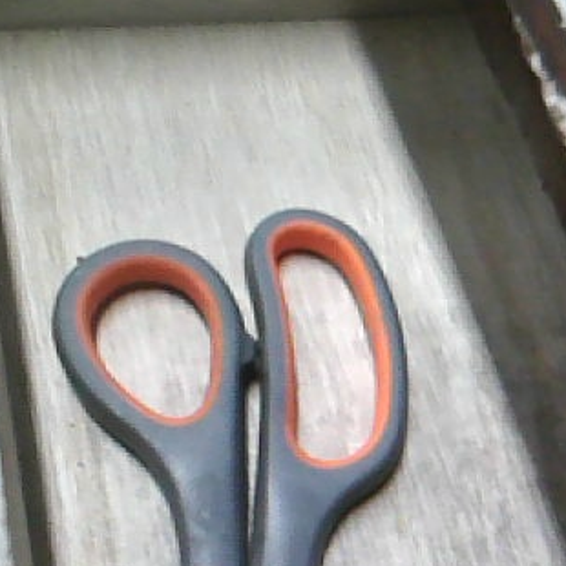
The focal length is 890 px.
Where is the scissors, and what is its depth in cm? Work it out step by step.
Pixel: (196, 450)
Opposite edges: (153, 476), (404, 365)
Apparent span = sqrt((404 - 153)^2 + (476 - 365)^2) = 274 px
Real span: about 6.1 cm
Distance from the camera = focal length * real span / apparent span = 890 * 6.1 / 274 = 19.8 cm
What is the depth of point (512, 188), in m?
0.247
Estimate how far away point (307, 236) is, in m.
0.217
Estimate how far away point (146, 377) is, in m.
0.201
